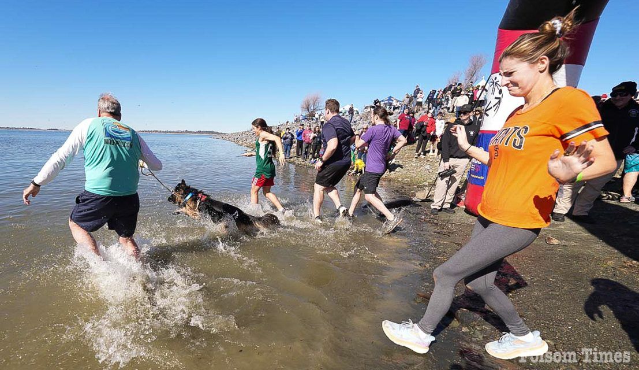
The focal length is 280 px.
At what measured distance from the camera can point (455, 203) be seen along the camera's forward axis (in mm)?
6945

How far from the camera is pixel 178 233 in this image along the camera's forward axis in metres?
4.90

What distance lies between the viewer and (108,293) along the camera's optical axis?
2895 mm

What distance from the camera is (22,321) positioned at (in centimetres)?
251

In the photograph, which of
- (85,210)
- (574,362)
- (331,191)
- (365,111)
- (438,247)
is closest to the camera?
(574,362)

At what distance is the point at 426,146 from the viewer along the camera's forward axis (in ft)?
49.5

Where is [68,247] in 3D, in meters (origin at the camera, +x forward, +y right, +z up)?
(4.14, -3.68, -0.92)

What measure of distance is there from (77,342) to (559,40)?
3.99 meters

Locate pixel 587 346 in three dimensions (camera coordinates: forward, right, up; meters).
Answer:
(2.23, 2.13, -1.28)

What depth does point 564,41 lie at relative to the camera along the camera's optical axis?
1684mm

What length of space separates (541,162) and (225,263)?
350 centimetres

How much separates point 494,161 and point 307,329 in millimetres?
2000

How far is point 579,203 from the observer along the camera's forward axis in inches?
214

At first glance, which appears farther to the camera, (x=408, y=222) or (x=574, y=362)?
(x=408, y=222)

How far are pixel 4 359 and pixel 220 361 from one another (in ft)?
5.30

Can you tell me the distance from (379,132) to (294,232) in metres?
2.37

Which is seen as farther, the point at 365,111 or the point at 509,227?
the point at 365,111

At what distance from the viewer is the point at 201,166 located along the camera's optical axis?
16.1 metres

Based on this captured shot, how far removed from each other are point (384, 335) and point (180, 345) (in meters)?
1.67

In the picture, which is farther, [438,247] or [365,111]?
[365,111]

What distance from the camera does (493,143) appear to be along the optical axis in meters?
1.92

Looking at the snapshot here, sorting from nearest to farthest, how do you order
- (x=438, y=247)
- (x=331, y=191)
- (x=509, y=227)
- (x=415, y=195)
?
(x=509, y=227), (x=438, y=247), (x=331, y=191), (x=415, y=195)

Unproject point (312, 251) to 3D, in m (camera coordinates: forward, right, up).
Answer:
(4.16, -0.10, -0.98)
